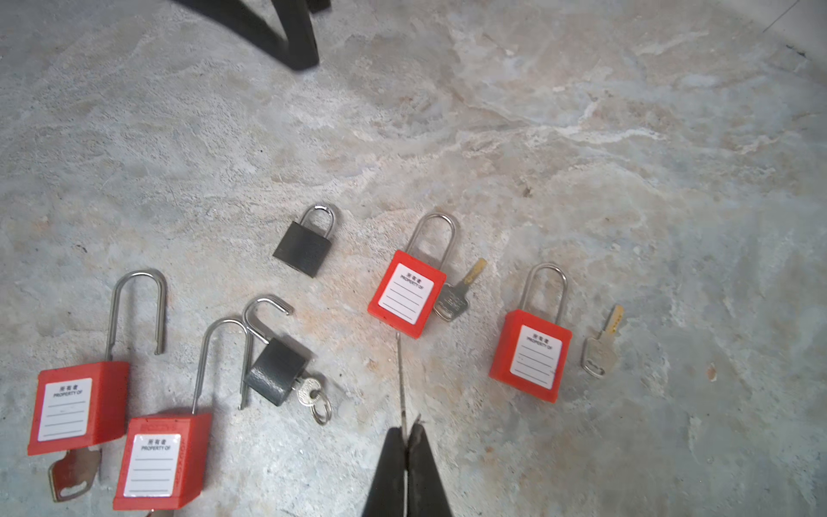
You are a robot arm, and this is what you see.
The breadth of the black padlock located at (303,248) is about 3.4 centimetres.
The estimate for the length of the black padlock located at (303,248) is 5.2 centimetres.
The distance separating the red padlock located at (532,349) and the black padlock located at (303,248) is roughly 16.9 centimetres.
